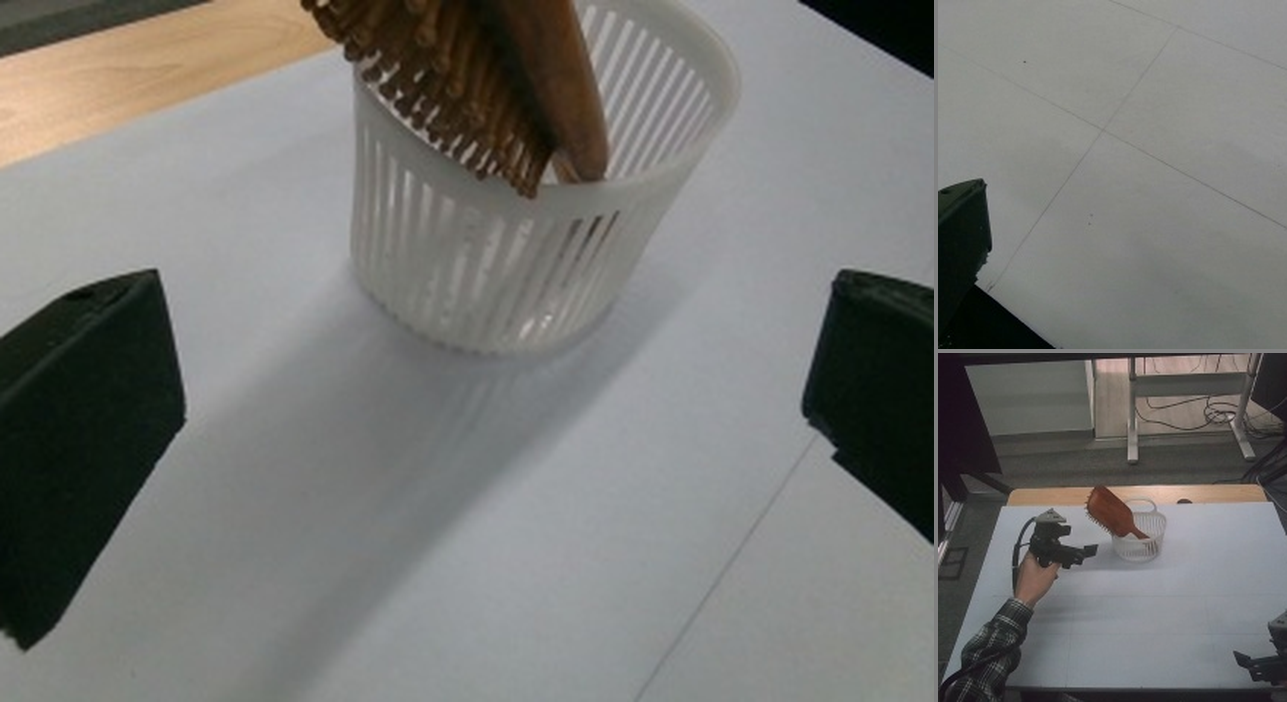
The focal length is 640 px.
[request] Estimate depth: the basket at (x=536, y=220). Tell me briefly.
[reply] Depth: 17.8 centimetres.
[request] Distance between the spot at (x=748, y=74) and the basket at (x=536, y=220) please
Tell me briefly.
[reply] 32.0 centimetres
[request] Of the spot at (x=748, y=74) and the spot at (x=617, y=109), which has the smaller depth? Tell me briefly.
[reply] the spot at (x=617, y=109)
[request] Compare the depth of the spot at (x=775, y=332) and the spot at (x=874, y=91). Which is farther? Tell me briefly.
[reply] My answer is the spot at (x=874, y=91).
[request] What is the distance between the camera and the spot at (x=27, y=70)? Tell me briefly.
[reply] The depth is 30.8 centimetres.
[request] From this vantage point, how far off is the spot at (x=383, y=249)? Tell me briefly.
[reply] Approximately 21.8 centimetres.
